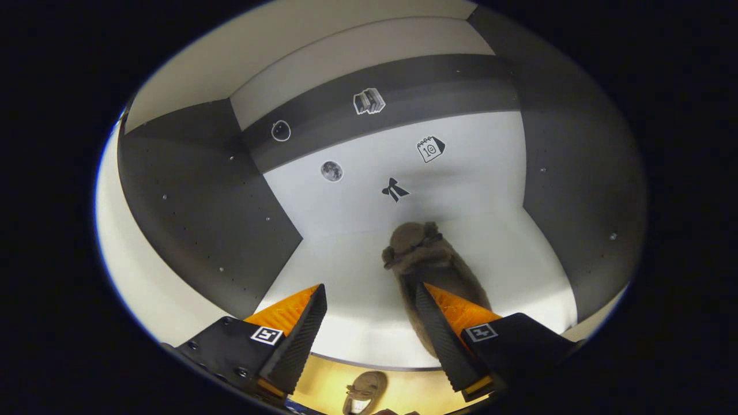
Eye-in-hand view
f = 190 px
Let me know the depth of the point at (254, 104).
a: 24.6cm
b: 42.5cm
a: 24.6cm
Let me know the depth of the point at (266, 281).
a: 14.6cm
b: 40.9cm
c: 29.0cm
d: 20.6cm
c: 29.0cm
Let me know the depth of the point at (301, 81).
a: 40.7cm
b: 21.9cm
b: 21.9cm
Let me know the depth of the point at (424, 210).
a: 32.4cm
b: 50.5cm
a: 32.4cm
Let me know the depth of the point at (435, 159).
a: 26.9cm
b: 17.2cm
a: 26.9cm
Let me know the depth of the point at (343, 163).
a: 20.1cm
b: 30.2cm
b: 30.2cm
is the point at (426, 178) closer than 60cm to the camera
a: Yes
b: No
a: Yes
